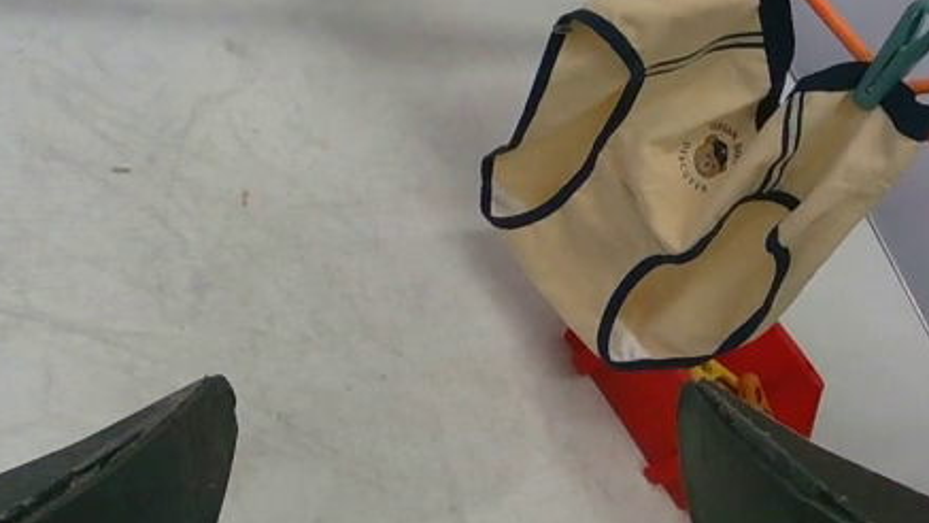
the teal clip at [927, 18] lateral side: Right.
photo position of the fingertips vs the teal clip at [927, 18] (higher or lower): Lower.
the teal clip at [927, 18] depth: 13.9 inches.
